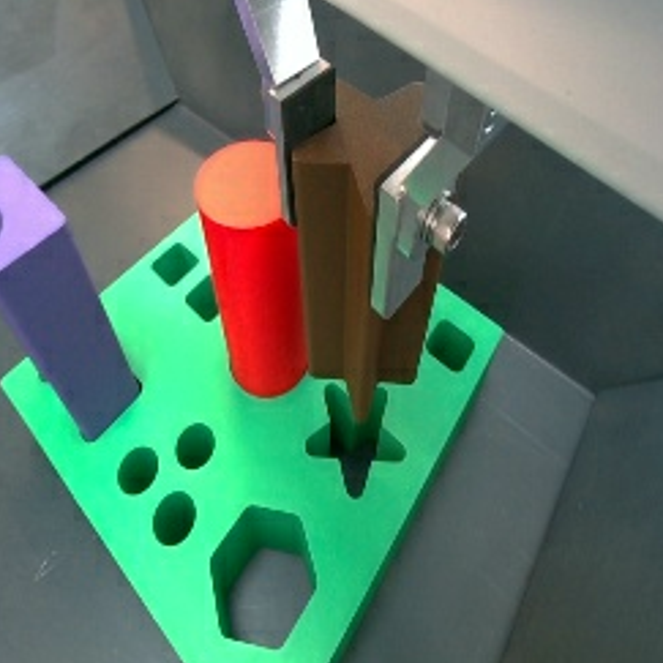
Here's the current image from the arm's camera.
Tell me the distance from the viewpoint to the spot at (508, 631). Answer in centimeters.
about 24.4 centimeters
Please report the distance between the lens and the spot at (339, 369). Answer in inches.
about 7.7 inches
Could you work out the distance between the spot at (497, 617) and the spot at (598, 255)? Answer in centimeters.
about 18.6 centimeters
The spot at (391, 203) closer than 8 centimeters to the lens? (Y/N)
N
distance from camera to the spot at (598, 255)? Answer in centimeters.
about 28.4 centimeters
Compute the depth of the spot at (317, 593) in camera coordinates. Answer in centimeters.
about 20.4 centimeters
